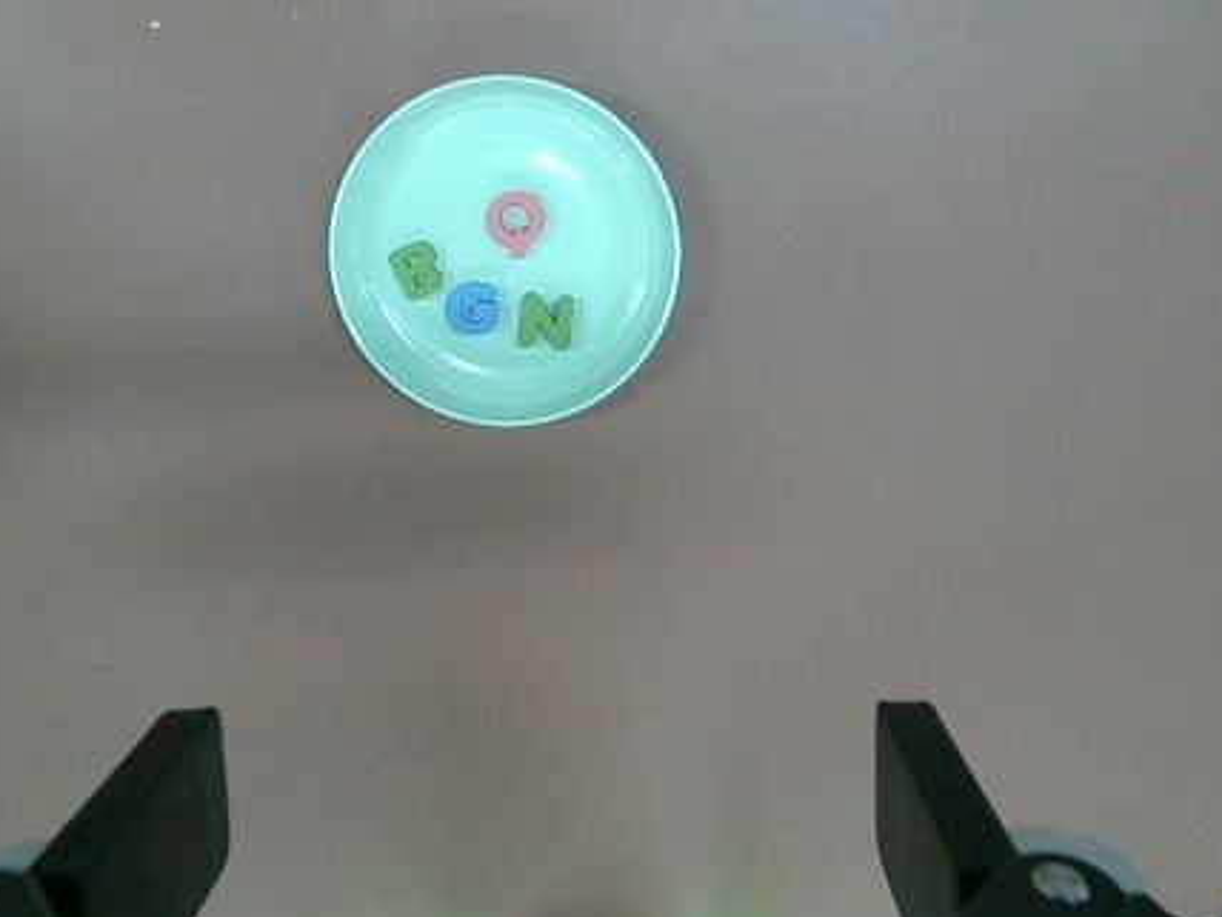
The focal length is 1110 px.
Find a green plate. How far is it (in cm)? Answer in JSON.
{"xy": [506, 229], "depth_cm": 64.1}
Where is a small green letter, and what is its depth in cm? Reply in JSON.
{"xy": [543, 318], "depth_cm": 64.8}
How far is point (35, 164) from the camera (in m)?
0.642
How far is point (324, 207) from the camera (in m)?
0.644
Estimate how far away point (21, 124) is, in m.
0.639
